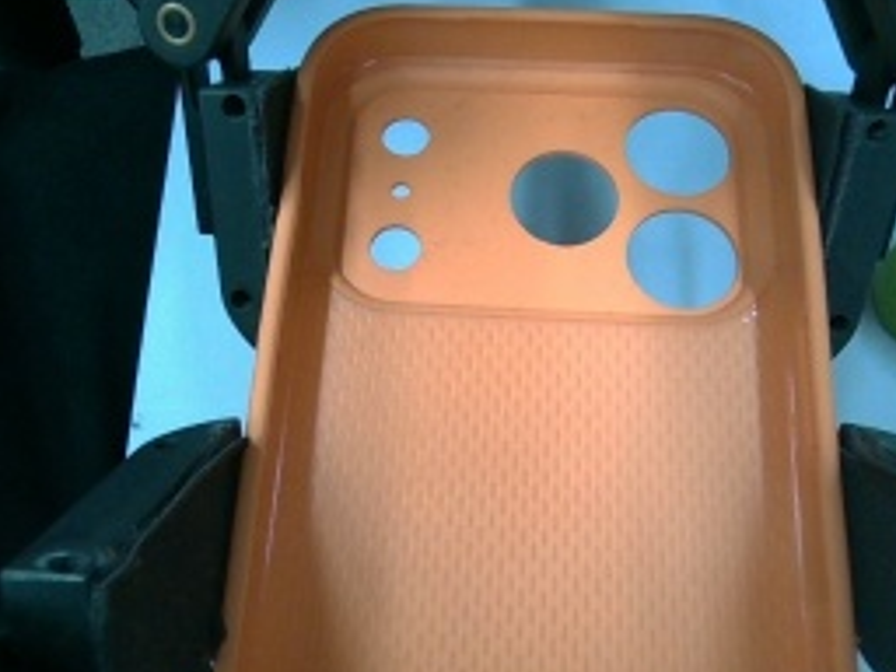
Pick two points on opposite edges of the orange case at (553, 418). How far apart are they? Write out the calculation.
Physical span ≈ 6.6 cm
Endpoints: (253, 418), (831, 418)
Span in pixels = 831 − 253 = 578 px
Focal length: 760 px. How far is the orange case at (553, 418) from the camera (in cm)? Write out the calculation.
Depth = focal length × physical span ÷ span in pixels = 760 × 6.6 ÷ 578 = 8.7 cm
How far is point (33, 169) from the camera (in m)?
0.24
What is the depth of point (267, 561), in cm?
8.8
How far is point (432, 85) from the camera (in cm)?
11.0
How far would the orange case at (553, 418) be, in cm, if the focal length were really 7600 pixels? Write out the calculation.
Depth = focal length × physical span ÷ span in pixels = 7600 × 6.6 ÷ 578 = 86.8 cm
